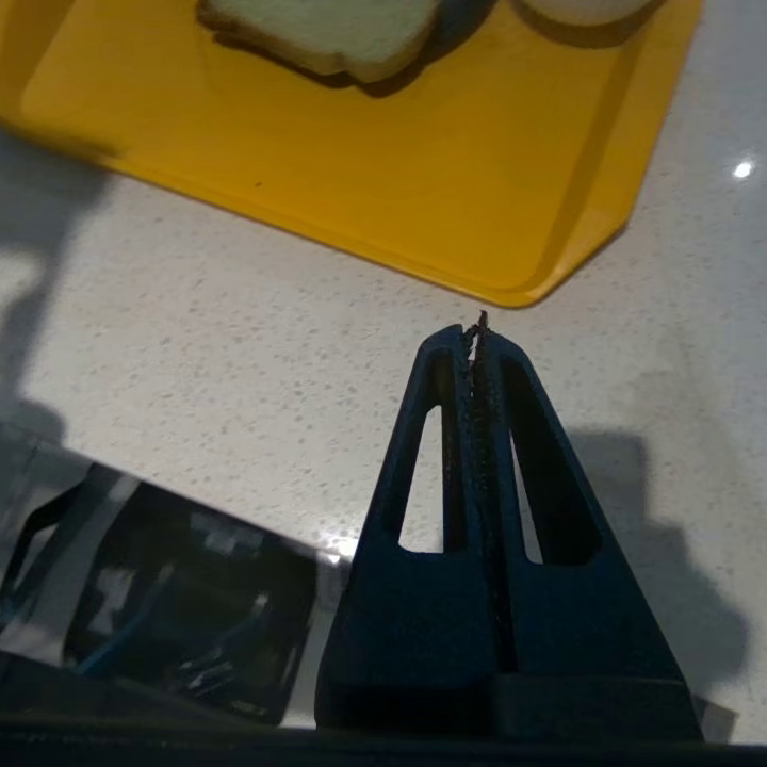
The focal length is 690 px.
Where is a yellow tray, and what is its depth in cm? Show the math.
Pixel: (463, 177)
Edges: (69, 153), (649, 153)
Span in pixels = 649 - 69 = 580 px
True span ≈ 33.9 cm
Distance = focal length * true span / span in pixels = 690 * 33.9 / 580 = 40.3 cm
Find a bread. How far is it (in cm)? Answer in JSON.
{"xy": [359, 38], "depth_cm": 39.4}
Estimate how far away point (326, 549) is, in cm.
36.9
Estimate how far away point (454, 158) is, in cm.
41.2
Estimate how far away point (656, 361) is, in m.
0.380
